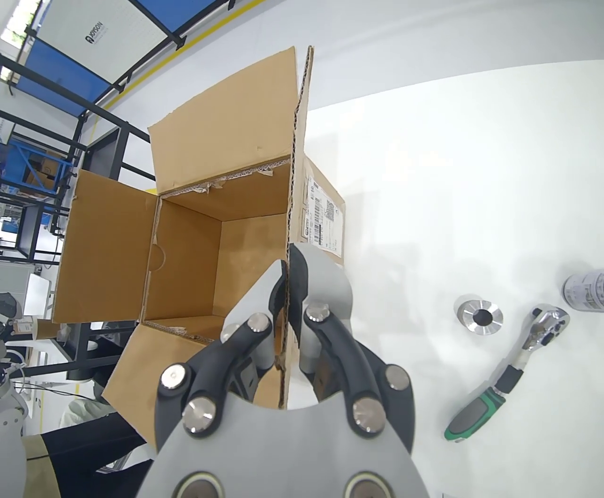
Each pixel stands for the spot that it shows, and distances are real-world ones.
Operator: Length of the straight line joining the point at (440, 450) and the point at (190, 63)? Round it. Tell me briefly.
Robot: Approximately 113 in.
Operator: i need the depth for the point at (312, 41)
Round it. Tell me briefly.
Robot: Estimated at 52 in.
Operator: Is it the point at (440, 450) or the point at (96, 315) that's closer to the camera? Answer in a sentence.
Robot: The point at (440, 450) is nearer.
